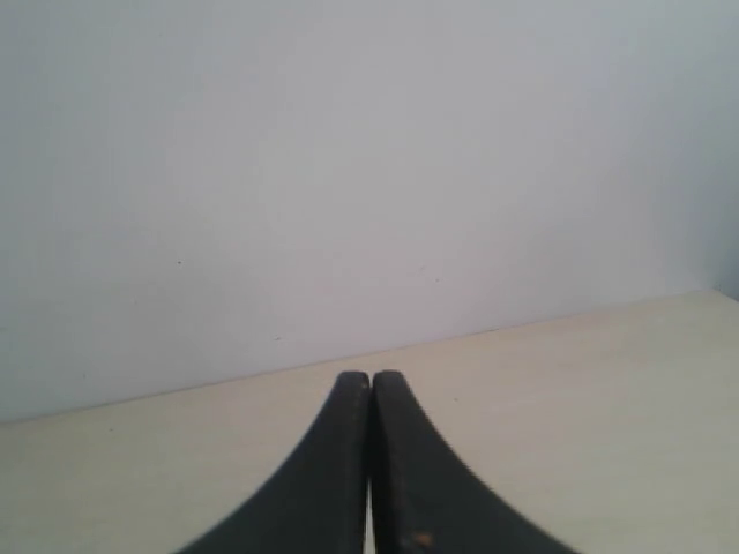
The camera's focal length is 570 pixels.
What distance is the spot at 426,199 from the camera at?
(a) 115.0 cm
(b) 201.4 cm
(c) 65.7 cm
c
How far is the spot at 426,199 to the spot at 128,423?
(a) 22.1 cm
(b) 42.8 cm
b
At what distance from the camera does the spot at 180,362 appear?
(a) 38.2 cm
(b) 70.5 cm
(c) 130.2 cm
b
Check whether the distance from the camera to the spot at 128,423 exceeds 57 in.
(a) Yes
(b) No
b
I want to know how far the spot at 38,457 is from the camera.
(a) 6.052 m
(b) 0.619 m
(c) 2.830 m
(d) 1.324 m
b
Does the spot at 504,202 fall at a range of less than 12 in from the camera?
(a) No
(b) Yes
a
